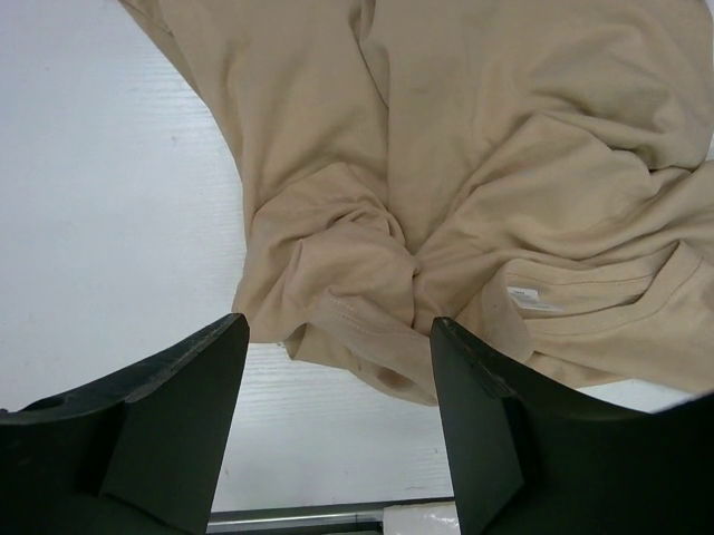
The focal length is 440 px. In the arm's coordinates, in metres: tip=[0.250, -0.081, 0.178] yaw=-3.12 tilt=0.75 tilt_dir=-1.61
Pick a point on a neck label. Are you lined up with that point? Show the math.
Neck label: at (524, 295)
Going straight down, the gripper lands at: (333, 280)
Gap right in the image ≈ 0.128 m
Gap up in the image ≈ -0.016 m
Image right, in the arm's axes = (cos(yaw), sin(yaw)) = (cos(-3.12), sin(-3.12)) = (-1.000, -0.022)
Image up, in the arm's axes = (-sin(yaw), cos(yaw)) = (0.022, -1.000)
Move = gap right × image right + gap up × image up = 0.128 × (-1.000, -0.022) + (-0.016) × (0.022, -1.000) = (-0.128, 0.013) m
Target = tip + move = (0.250, -0.081) + (-0.128, 0.013) = (0.122, -0.068) m
Length of the move = √((-0.128)² + 0.013²) = 0.129 m
Lined up (within 0.02 m)? 0.129 ≥ 0.02, so no
